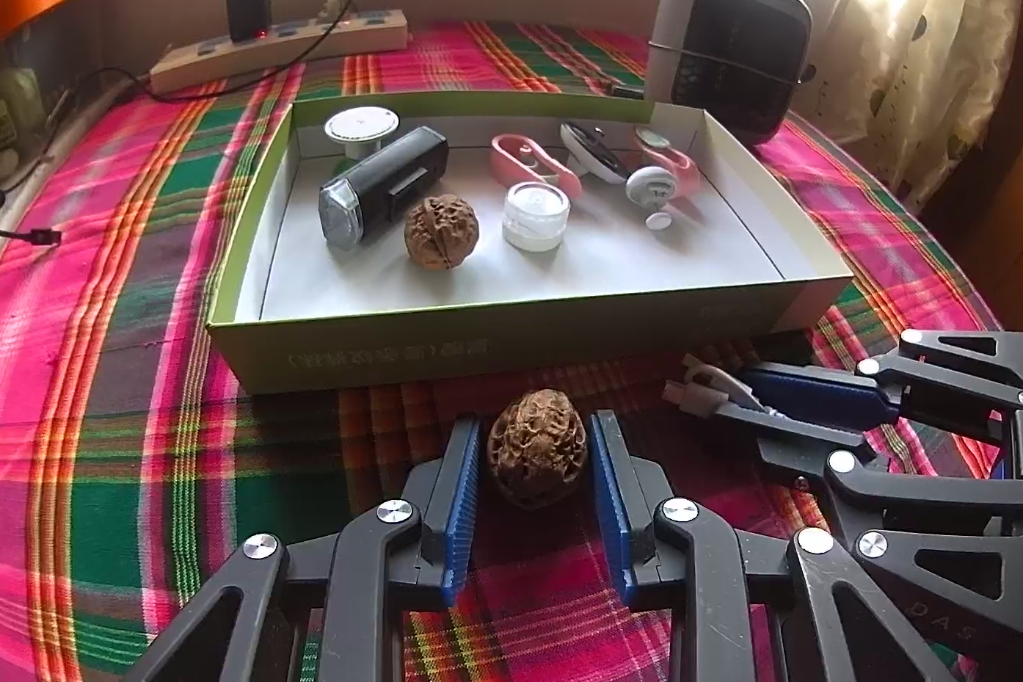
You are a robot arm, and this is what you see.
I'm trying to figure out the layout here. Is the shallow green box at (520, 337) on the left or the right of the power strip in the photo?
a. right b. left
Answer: a.
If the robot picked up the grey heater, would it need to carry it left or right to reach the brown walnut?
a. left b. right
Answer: a.
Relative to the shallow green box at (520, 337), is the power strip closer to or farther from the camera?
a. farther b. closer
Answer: a.
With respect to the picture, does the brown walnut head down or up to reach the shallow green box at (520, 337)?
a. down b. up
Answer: b.
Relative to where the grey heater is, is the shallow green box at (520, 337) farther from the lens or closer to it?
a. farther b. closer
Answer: b.
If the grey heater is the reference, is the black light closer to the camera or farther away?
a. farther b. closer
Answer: b.
